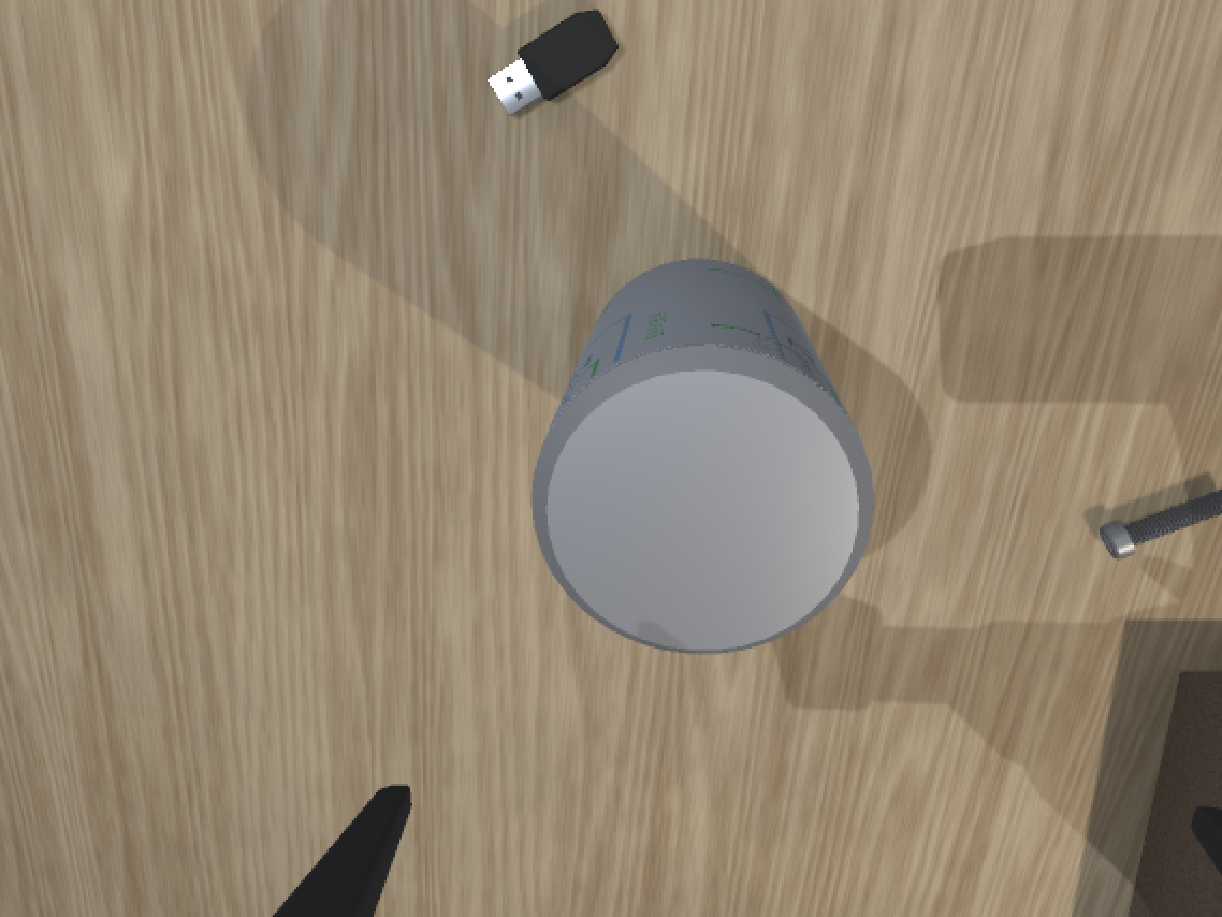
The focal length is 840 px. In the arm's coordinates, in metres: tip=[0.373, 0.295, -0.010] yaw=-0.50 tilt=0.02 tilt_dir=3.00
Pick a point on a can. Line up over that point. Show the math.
Can: pixel (701, 467)
Going straight down, the gripper lands at: (753, 513)
Gap right in the image ≈ -0.011 m
Gap up in the image ≈ 0.010 m
Image right, in the arm's axes = (cos(yaw), sin(yaw)) = (cos(-0.50), sin(-0.50)) = (0.878, -0.479)
Image up, in the arm's axes = (-sin(yaw), cos(yaw)) = (0.479, 0.878)
Move = gap right × image right + gap up × image up = -0.011 × (0.878, -0.479) + 0.010 × (0.479, 0.878) = (-0.005, 0.014) m
Goal = tip + move = (0.373, 0.295) + (-0.005, 0.014) = (0.368, 0.309) m
Distance to move = √((-0.005)² + 0.014²) = 0.015 m
Lined up already (within 0.02 m)? 0.015 < 0.02, so yes
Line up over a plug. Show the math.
Plug: pixel (555, 61)
Going straight down, the gripper lands at: (753, 513)
Gap right in the image ≈ -0.055 m
Gap up in the image ≈ 0.092 m
Image right, in the arm's axes = (cos(yaw), sin(yaw)) = (cos(-0.50), sin(-0.50)) = (0.878, -0.479)
Image up, in the arm's axes = (-sin(yaw), cos(yaw)) = (0.479, 0.878)
Move = gap right × image right + gap up × image up = -0.055 × (0.878, -0.479) + 0.092 × (0.479, 0.878) = (-0.004, 0.107) m
Goal = tip + move = (0.373, 0.295) + (-0.004, 0.107) = (0.369, 0.402) m
Distance to move = √((-0.004)² + 0.107²) = 0.107 m
Lined up already (within 0.02 m)? 0.107 ≥ 0.02, so no
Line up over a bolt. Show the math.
Bolt: pixel (1165, 522)
Going straight down, the gripper lands at: (753, 513)
Gap right in the image ≈ 0.149 m
Gap up in the image ≈ -0.050 m
Image right, in the arm's axes = (cos(yaw), sin(yaw)) = (cos(-0.50), sin(-0.50)) = (0.878, -0.479)
Image up, in the arm's axes = (-sin(yaw), cos(yaw)) = (0.479, 0.878)
Move = gap right × image right + gap up × image up = 0.149 × (0.878, -0.479) + (-0.050) × (0.479, 0.878) = (0.107, -0.115) m
Goal = tip + move = (0.373, 0.295) + (0.107, -0.115) = (0.480, 0.180) m
Distance to move = √(0.107² + (-0.115)²) = 0.157 m
Lined up already (within 0.02 m)? 0.157 ≥ 0.02, so no
